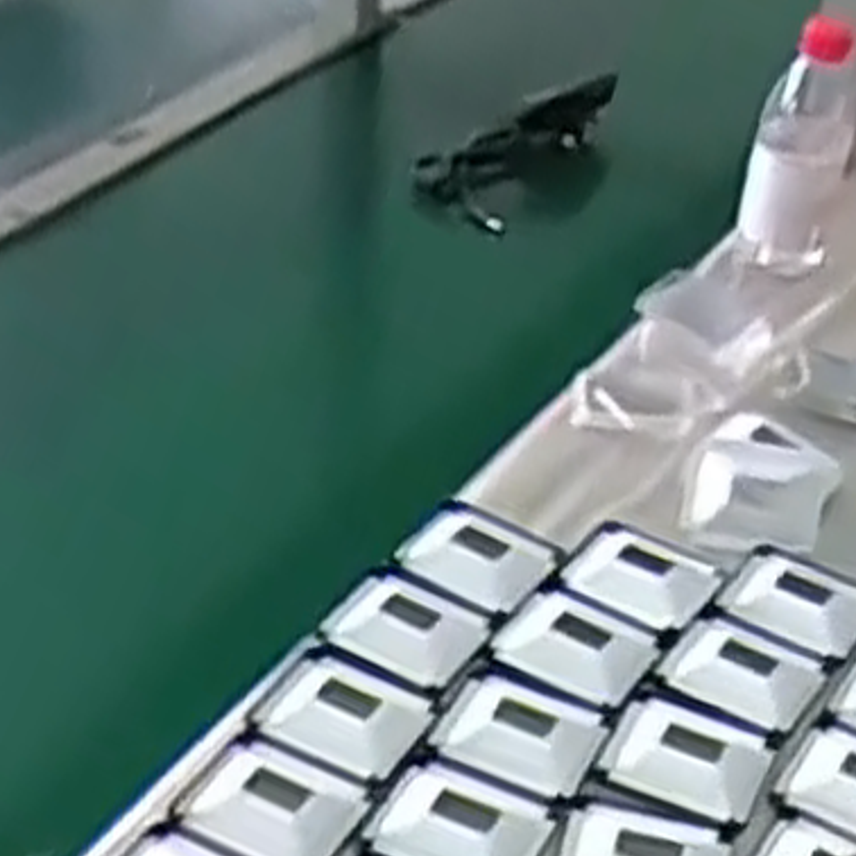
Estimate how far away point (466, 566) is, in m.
0.97
